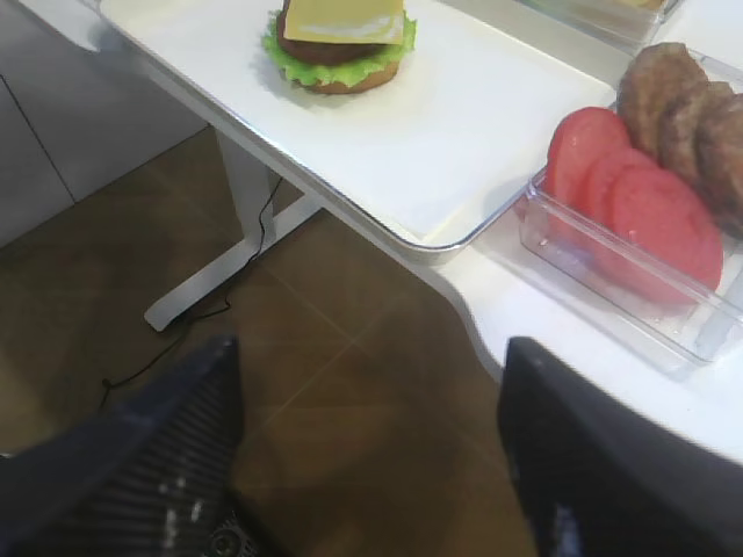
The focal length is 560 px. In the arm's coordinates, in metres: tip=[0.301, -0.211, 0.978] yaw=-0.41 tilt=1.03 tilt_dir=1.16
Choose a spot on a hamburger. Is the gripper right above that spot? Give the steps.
Hamburger: at (331, 69)
Where the gripper would land: (368, 538)
Offset right in the picture ≈ -0.029 m
Offset up in the picture ≈ 0.302 m
Picture right, in the arm's axes = (cos(yaw), sin(yaw)) = (cos(-0.41), sin(-0.41)) = (0.917, -0.399)
Picture up, in the arm's axes = (-sin(yaw), cos(yaw)) = (0.399, 0.917)
Move = offset right × picture right + offset up × picture up = -0.029 × (0.917, -0.399) + 0.302 × (0.399, 0.917) = (0.094, 0.289) m
New position = tip + move = (0.301, -0.211) + (0.094, 0.289) = (0.395, 0.078) m
Distance to move = √(0.094² + 0.289²) = 0.304 m
Lined up (within 0.02 m)? 0.304 ≥ 0.02, so no
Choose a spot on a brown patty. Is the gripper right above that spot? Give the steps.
Brown patty: at (664, 69)
Where the gripper would land: (368, 538)
Offset right in the picture ≈ 0.184 m
Offset up in the picture ≈ 0.258 m
Picture right, in the arm's axes = (cos(yaw), sin(yaw)) = (cos(-0.41), sin(-0.41)) = (0.917, -0.399)
Picture up, in the arm's axes = (-sin(yaw), cos(yaw)) = (0.399, 0.917)
Move = offset right × picture right + offset up × picture up = 0.184 × (0.917, -0.399) + 0.258 × (0.399, 0.917) = (0.272, 0.163) m
New position = tip + move = (0.301, -0.211) + (0.272, 0.163) = (0.573, -0.048) m
Distance to move = √(0.272² + 0.163²) = 0.317 m
Lined up (within 0.02 m)? 0.317 ≥ 0.02, so no
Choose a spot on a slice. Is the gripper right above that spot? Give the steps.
Slice: at (656, 214)
Where the gripper would land: (368, 538)
Offset right in the picture ≈ 0.160 m
Offset up in the picture ≈ 0.160 m
Picture right, in the arm's axes = (cos(yaw), sin(yaw)) = (cos(-0.41), sin(-0.41)) = (0.917, -0.399)
Picture up, in the arm's axes = (-sin(yaw), cos(yaw)) = (0.399, 0.917)
Move = offset right × picture right + offset up × picture up = 0.160 × (0.917, -0.399) + 0.160 × (0.399, 0.917) = (0.211, 0.083) m
New position = tip + move = (0.301, -0.211) + (0.211, 0.083) = (0.512, -0.128) m
Distance to move = √(0.211² + 0.083²) = 0.227 m
Lined up (within 0.02 m)? 0.227 ≥ 0.02, so no
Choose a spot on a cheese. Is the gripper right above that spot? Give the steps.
Cheese: at (341, 22)
Where the gripper would land: (368, 538)
Offset right in the picture ≈ -0.021 m
Offset up in the picture ≈ 0.319 m
Picture right, in the arm's axes = (cos(yaw), sin(yaw)) = (cos(-0.41), sin(-0.41)) = (0.917, -0.399)
Picture up, in the arm's axes = (-sin(yaw), cos(yaw)) = (0.399, 0.917)
Move = offset right × picture right + offset up × picture up = -0.021 × (0.917, -0.399) + 0.319 × (0.399, 0.917) = (0.108, 0.301) m
New position = tip + move = (0.301, -0.211) + (0.108, 0.301) = (0.409, 0.090) m
Distance to move = √(0.108² + 0.301²) = 0.320 m
Lined up (within 0.02 m)? 0.320 ≥ 0.02, so no
